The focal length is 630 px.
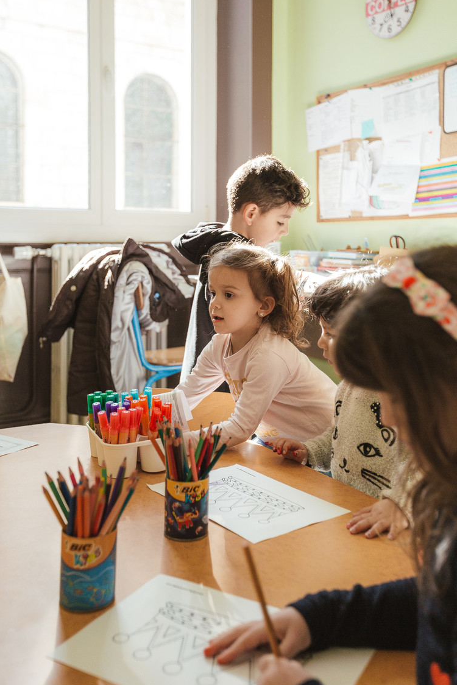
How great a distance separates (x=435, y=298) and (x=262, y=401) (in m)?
0.88

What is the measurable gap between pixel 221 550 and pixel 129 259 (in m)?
1.95

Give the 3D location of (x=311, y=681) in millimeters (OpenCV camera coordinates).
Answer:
(73, 299, 553)

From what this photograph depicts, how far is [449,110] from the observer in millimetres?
2559

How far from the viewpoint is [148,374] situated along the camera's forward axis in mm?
3193

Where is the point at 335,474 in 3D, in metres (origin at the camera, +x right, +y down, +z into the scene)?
(0.22, 0.27, 1.27)

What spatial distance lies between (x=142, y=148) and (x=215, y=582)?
9.82 feet

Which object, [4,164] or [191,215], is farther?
[191,215]

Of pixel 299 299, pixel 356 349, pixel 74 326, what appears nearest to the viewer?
pixel 356 349

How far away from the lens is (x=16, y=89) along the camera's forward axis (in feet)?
9.87

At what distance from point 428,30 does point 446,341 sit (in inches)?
101

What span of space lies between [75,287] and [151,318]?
0.37 metres

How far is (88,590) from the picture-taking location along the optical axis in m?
0.70

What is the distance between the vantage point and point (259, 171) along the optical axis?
2.16m

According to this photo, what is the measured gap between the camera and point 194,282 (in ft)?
10.0

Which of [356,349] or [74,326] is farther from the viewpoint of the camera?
[74,326]

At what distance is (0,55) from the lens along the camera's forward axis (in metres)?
2.94

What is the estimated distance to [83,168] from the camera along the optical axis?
3.24m

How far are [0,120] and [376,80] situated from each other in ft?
5.84

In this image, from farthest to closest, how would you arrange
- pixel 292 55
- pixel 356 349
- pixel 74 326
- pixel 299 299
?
pixel 292 55 → pixel 74 326 → pixel 299 299 → pixel 356 349

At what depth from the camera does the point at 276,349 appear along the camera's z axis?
1.50 meters

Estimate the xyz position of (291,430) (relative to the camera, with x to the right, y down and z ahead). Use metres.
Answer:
(0.16, 0.22, 1.59)

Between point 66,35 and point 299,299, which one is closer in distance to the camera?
point 299,299
